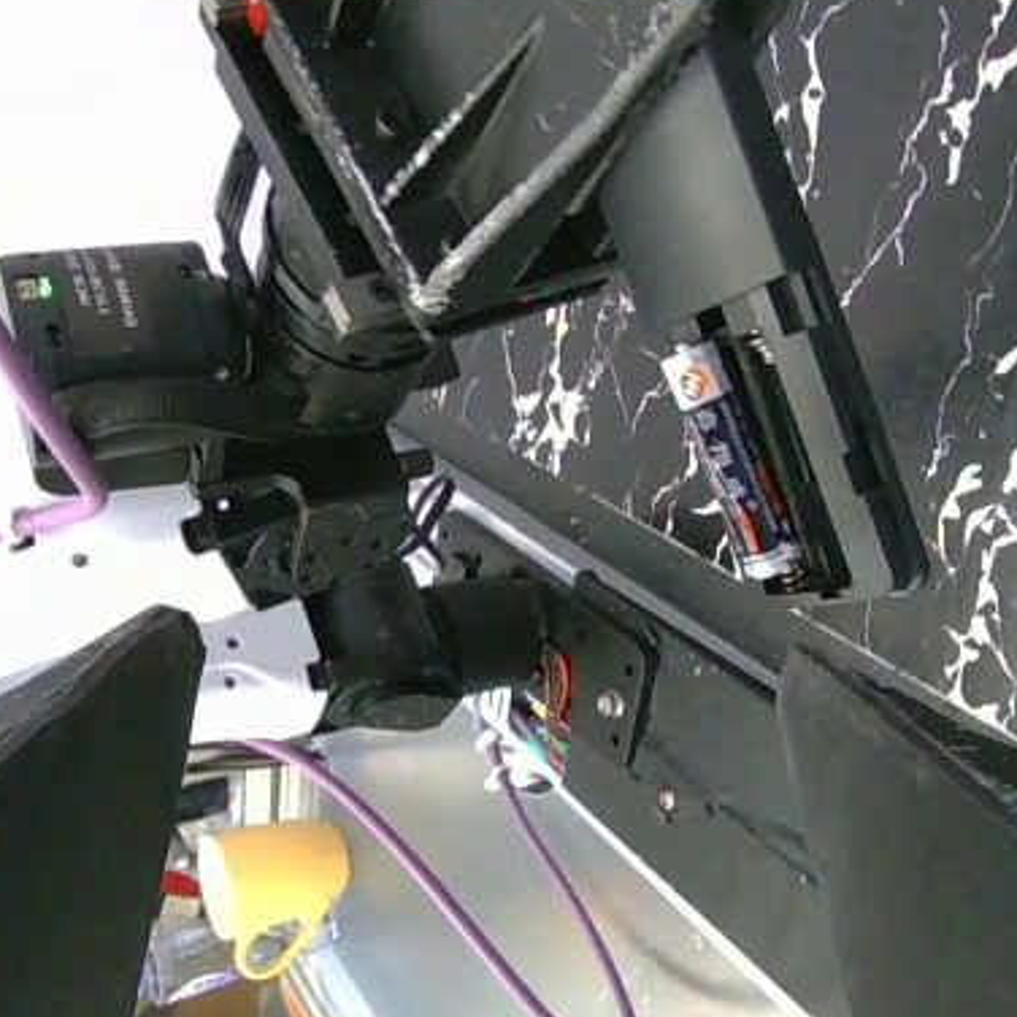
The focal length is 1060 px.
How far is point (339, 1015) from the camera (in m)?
0.918
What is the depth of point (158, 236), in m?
0.699
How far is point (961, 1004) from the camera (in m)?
0.093
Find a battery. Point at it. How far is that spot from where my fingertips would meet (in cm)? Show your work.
Where the fingertips would meet: pixel (482, 674), depth ≈ 14.9 cm
Battery: pixel (715, 415), depth ≈ 18.0 cm
Forward = object depth - fingertip depth = 18.0 - 14.9 = 3.1 cm
Right of the fingertips ≈ 3.9 cm
Down from the fingertips ≈ -4.0 cm
Distance = √(forward² + right² + down²) = √(3.1² + 3.9² + (-4.0)²) = 6.4 cm
